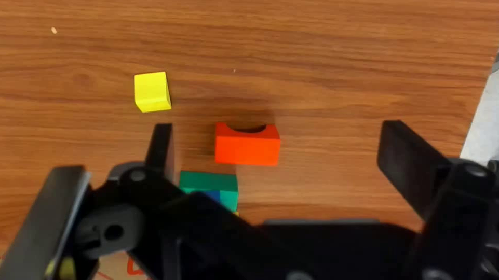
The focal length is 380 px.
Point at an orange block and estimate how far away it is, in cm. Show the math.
Position in the image: (247, 147)
Edge pixels: (215, 143), (279, 145)
Apparent span = √((279 − 215)² + (145 − 143)²) = 64 px
True span ≈ 5.8 cm
Distance from the camera = focal length × true span ÷ apparent span = 380 × 5.8 ÷ 64 = 34.4 cm
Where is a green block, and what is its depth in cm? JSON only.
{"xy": [194, 180], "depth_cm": 38.1}
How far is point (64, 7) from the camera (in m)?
0.33
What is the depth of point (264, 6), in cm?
33.2
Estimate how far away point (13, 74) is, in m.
0.36
